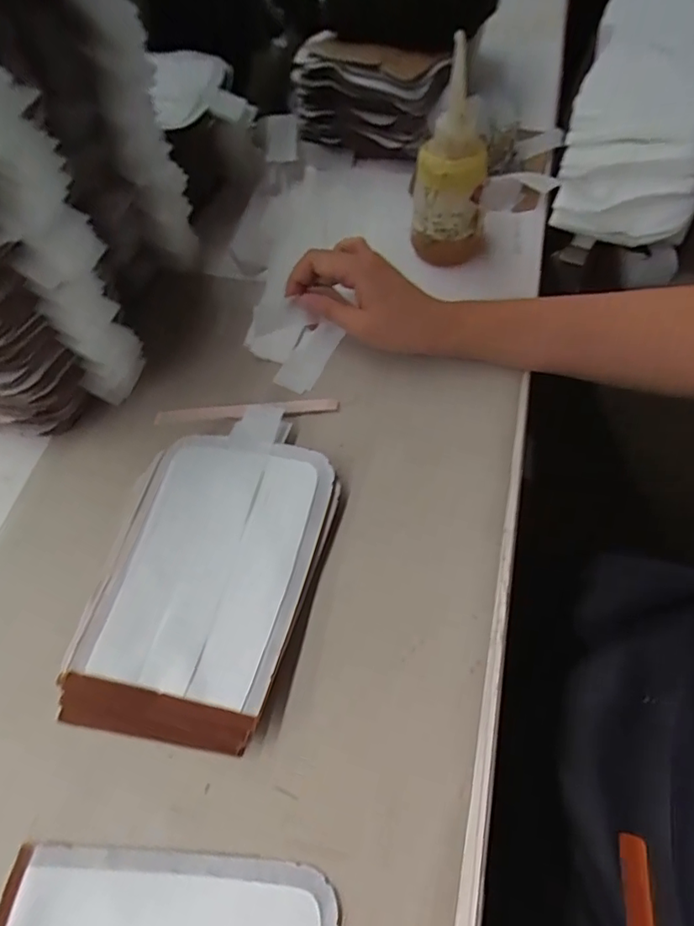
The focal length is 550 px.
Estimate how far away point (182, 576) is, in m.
0.36
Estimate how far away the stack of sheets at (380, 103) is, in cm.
58.4
